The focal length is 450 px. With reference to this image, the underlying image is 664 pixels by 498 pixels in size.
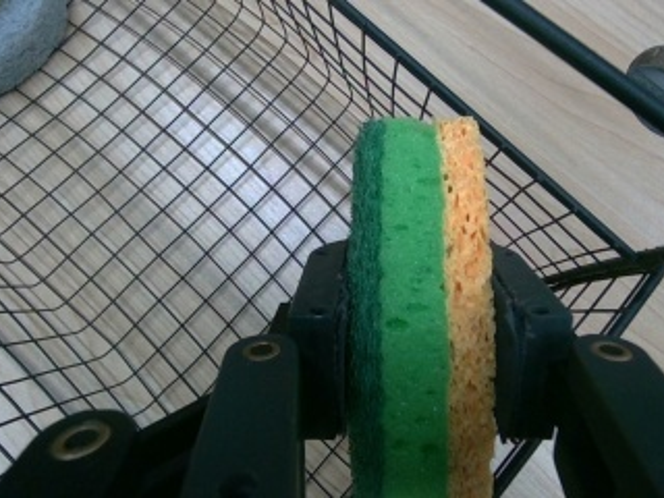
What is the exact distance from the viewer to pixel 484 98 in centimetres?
19.8

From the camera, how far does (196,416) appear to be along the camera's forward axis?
0.071m

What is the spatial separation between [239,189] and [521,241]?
121 millimetres

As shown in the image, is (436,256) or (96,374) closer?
(436,256)

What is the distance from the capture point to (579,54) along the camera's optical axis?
0.225ft

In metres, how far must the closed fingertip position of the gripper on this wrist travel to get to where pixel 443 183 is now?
0.036

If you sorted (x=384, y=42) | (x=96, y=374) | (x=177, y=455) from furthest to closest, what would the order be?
(x=96, y=374) > (x=384, y=42) > (x=177, y=455)

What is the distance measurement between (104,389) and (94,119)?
0.372ft

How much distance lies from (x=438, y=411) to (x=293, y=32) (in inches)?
7.44

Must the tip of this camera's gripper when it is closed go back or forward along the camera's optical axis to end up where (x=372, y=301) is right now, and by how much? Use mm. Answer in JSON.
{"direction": "back", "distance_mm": 34}

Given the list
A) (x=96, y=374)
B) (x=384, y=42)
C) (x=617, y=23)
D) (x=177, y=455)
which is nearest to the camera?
(x=177, y=455)

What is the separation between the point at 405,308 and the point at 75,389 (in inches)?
6.39

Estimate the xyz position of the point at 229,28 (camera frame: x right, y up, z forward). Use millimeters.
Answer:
(-46, 101, 211)

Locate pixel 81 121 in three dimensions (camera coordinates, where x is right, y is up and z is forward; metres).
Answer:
(-0.108, 0.055, 0.205)

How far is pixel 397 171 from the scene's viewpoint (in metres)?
0.081

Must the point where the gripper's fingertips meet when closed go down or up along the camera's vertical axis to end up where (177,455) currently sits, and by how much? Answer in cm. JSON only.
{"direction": "down", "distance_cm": 2.4}

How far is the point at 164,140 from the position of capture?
201mm

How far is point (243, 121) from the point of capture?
200 millimetres

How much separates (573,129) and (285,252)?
13.9 centimetres

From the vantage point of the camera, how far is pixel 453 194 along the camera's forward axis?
0.079m

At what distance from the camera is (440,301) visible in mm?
75

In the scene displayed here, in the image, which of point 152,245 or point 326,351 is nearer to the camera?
point 326,351

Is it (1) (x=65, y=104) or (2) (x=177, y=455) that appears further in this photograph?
(1) (x=65, y=104)

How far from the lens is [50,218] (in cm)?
19.6

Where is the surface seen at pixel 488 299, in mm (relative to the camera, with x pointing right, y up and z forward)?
(28, -9, 77)

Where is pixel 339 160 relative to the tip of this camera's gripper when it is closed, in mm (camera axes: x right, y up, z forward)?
(-16, 44, 83)

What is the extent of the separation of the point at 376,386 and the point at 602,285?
0.149 metres
